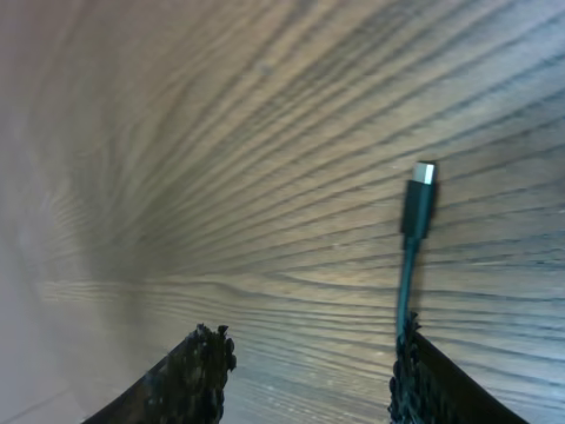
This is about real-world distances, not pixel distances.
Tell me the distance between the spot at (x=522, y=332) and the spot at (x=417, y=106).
89 mm
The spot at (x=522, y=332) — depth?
130 mm
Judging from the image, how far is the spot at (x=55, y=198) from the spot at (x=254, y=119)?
383 mm
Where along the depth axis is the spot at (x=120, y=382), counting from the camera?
536 mm
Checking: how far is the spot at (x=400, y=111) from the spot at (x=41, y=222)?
572 mm
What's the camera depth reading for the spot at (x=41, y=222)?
562 mm
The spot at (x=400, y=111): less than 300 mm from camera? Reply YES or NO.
YES
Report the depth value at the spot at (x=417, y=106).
133 mm
